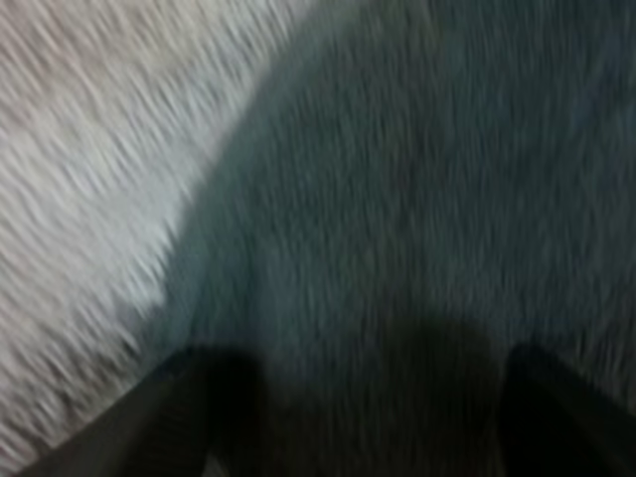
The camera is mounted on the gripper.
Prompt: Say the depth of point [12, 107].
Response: 4.2 in

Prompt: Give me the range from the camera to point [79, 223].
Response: 4.4 in

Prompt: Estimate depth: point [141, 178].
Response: 4.7 in

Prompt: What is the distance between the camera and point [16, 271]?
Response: 4.2 in

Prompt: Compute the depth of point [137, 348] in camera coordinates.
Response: 4.6 in

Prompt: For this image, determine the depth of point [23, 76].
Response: 4.2 in

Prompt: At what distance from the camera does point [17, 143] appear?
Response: 4.2 in

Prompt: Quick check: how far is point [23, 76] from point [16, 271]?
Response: 1.4 in

